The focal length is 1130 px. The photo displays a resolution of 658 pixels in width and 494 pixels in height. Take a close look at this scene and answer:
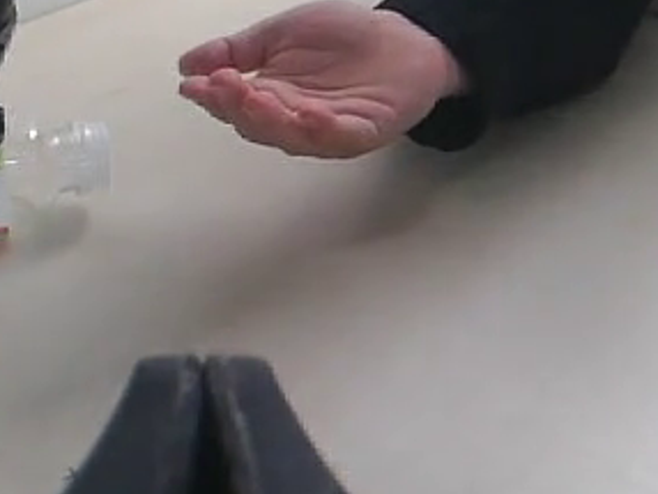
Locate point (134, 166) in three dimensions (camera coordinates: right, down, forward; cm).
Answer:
(-11.4, -4.7, 65.5)

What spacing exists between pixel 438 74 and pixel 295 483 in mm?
504

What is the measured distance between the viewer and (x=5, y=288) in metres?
0.554

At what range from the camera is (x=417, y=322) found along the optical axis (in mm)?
541

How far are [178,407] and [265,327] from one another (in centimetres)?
43.3

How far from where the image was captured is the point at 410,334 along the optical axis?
0.534 metres

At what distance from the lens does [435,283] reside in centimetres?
56.7

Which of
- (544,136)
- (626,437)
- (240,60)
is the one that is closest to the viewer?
(626,437)

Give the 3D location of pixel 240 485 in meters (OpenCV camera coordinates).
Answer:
(-0.007, 0.019, 0.091)

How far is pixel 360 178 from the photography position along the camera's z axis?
0.651 meters

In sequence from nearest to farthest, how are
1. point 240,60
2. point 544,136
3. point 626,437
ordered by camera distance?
point 626,437 < point 240,60 < point 544,136

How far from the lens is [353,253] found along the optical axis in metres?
0.588

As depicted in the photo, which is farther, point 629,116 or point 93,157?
point 629,116

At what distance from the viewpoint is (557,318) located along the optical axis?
0.548 metres

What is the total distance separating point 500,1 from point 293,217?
16.8 centimetres

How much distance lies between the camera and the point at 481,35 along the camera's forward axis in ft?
2.027

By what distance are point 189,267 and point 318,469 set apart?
0.484 meters

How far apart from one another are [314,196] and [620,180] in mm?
171

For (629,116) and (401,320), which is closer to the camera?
(401,320)

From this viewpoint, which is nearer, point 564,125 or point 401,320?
point 401,320

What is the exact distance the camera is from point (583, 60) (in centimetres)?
68.8

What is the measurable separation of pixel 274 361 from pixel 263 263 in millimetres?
77

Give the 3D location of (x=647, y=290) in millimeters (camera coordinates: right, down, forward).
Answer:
(151, 20, 569)
